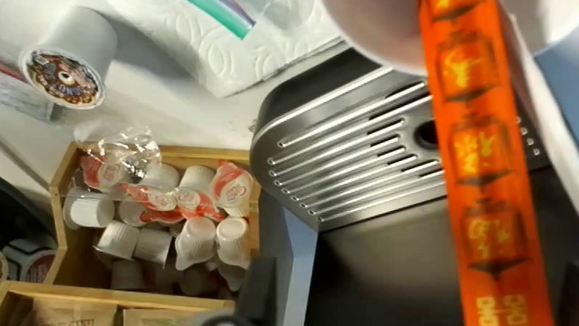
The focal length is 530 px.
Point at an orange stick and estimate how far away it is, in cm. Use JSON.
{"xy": [499, 253], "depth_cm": 15.5}
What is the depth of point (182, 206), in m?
0.447
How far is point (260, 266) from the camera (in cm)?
14.7
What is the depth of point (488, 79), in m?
0.161
